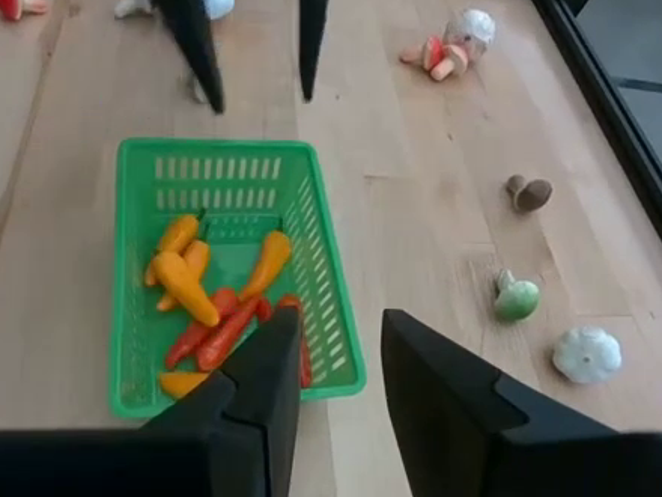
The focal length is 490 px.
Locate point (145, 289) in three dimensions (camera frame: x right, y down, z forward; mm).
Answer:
(-106, 24, 271)

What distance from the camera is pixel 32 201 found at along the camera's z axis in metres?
0.29

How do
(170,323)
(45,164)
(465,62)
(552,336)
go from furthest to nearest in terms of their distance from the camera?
(465,62) > (552,336) > (45,164) > (170,323)

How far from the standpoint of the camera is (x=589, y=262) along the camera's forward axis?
0.39m

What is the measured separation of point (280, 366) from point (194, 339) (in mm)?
200

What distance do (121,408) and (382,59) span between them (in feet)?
1.25

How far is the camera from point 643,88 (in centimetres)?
228.2

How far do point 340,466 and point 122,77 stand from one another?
31.3 cm

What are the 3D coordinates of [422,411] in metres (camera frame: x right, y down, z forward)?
(0.015, 0.027, 0.082)

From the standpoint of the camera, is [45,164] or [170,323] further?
[45,164]

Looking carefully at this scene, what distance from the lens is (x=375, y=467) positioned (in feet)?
0.86

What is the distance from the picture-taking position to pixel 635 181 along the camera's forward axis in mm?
446

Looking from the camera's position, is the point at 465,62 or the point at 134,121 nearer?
the point at 134,121

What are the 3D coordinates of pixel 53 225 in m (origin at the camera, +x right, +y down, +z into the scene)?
(-0.169, -0.014, 0.284)

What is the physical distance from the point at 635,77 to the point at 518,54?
2.21m

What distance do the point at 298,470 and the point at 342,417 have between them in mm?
37

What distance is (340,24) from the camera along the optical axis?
467mm

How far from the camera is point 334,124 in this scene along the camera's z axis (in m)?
0.39

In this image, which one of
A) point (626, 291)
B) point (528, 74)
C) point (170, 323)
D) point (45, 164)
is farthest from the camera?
point (528, 74)

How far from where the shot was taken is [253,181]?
304 millimetres

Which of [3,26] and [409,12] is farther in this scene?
[409,12]

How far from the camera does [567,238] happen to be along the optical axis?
39.2cm

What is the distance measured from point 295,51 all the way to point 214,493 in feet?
1.44
